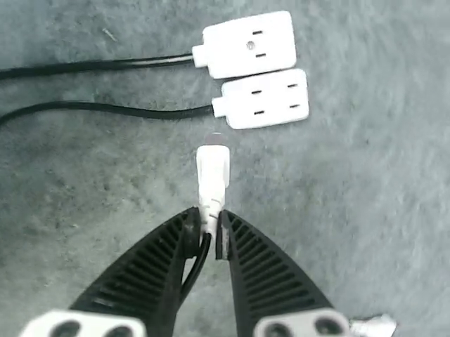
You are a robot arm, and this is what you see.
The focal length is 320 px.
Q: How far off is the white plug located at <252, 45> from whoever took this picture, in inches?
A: 7.0
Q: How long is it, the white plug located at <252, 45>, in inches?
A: 2.3
